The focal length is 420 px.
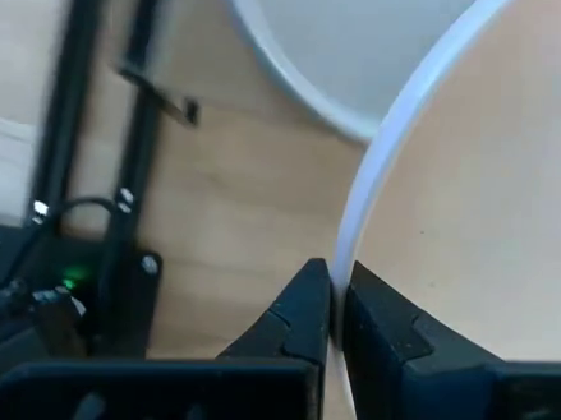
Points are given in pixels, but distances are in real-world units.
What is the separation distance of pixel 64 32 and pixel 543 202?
0.320 meters

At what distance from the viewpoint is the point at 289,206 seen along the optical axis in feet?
1.140

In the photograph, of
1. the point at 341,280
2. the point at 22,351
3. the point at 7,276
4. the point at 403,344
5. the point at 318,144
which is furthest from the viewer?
the point at 318,144

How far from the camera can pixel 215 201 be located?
1.104ft

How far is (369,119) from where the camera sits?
0.198 m

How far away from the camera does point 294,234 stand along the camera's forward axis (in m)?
0.350

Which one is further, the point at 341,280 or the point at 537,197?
the point at 537,197

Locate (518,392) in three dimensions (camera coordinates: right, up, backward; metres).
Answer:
(0.021, -0.016, -0.035)

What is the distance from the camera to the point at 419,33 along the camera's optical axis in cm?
19.9

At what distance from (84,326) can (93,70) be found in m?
0.182

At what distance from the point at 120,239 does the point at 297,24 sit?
0.665 feet

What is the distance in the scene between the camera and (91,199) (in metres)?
0.316

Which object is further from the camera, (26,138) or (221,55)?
(26,138)

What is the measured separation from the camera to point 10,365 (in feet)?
0.546

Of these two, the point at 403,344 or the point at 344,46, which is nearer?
the point at 403,344

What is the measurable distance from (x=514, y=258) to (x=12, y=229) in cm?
30.7

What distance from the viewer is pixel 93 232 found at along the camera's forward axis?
315 mm

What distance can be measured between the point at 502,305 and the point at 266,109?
0.412 ft

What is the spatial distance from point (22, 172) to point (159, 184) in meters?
0.095

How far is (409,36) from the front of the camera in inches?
7.82

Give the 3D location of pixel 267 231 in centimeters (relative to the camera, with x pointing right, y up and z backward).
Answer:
(-1.0, -1.8, -34.6)

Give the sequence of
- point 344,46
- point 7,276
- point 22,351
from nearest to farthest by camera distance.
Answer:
point 22,351 < point 344,46 < point 7,276

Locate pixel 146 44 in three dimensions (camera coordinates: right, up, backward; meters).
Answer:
(-0.049, 0.061, -0.152)
